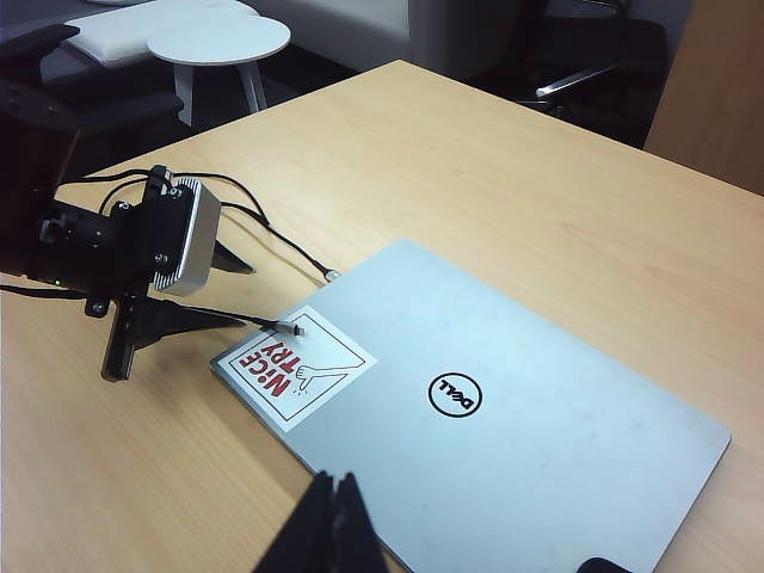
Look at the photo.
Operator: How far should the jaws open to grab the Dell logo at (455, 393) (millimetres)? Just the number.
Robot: 39
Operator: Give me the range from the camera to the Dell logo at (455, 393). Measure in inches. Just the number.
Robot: 16.1
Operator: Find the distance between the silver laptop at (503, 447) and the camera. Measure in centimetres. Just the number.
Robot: 37.6
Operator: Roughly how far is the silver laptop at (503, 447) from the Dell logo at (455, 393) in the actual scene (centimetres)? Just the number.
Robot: 5.3
